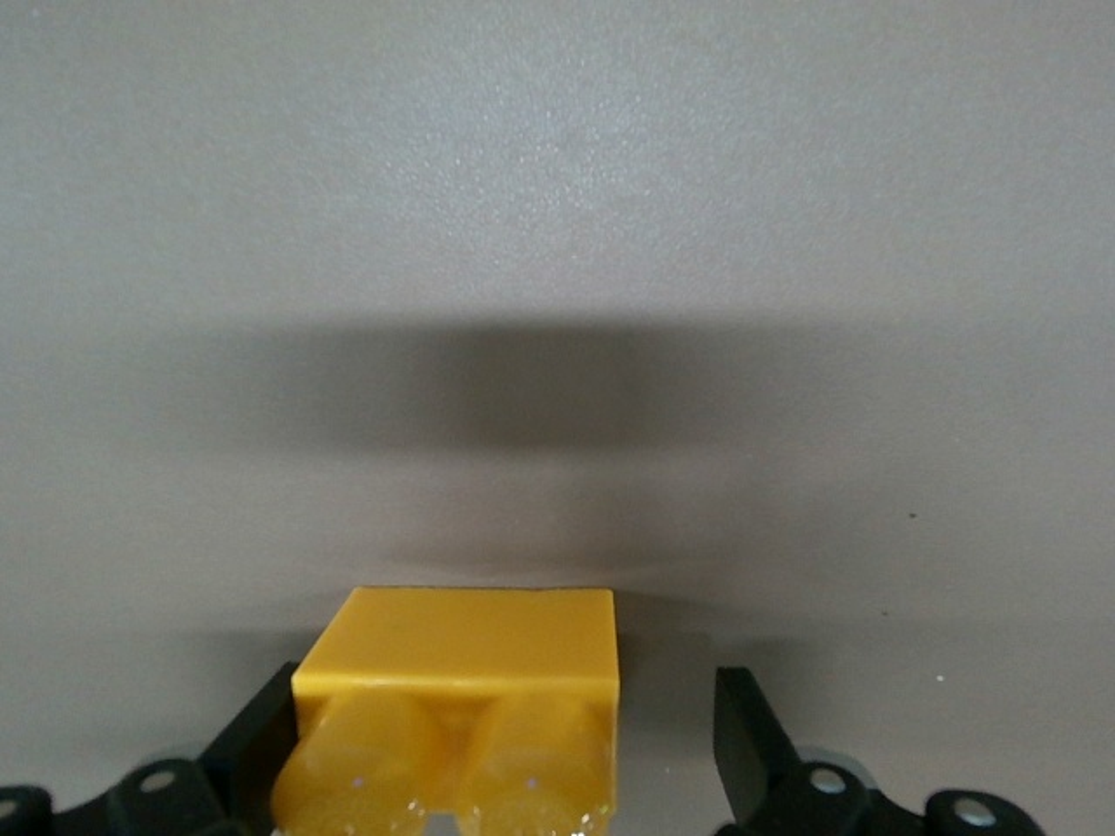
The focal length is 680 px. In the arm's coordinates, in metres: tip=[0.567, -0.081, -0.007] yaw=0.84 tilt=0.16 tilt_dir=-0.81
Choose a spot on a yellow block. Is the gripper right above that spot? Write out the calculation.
Yellow block: at (466, 704)
Where the gripper would land: (521, 674)
Error right in the picture ≈ -0.008 m
Error up in the picture ≈ 0.017 m (as if seen from straight overhead; perspective puts the point's pixel below the landing spot)
Picture right, in the arm's axes = (cos(yaw), sin(yaw)) = (cos(0.84), sin(0.84)) = (0.667, 0.745)
Picture up, in the arm's axes = (-sin(yaw), cos(yaw)) = (-0.745, 0.667)
Move = error right * picture right + error up * picture up = -0.008 * (0.667, 0.745) + 0.017 * (-0.745, 0.667) = (-0.018, 0.005) m
Target = tip + move = (0.567, -0.081) + (-0.018, 0.005) = (0.549, -0.076) m
Length of the move = sqrt((-0.018)^2 + 0.005^2) = 0.019 m
Lined up (within 0.02 m)? 0.019 < 0.02, so yes
